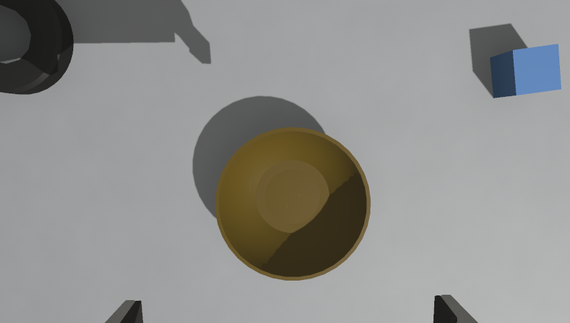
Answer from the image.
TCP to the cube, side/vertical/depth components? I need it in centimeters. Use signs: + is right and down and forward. 18, -10, 17
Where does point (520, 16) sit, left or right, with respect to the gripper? right
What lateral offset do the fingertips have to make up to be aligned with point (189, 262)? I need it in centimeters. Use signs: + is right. -9
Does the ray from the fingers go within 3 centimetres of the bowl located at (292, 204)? Yes.
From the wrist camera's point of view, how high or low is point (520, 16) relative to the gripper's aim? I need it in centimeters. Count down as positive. -15
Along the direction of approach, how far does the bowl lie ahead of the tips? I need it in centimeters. 19
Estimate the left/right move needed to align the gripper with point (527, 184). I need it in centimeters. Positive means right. 21
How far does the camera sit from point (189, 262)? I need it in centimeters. 35
